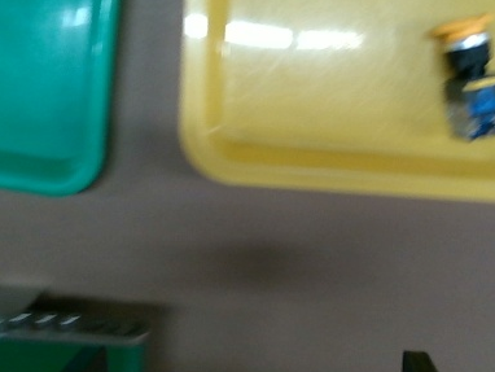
Which side edge, left or right, could the orange-capped button at (x=469, y=82) reach with the shorter sideways trip?

right

A puck slides from the orange-capped button at (x=469, y=82) horizontally toward the left border of the image. Will it go over the image's central vertical line?

yes

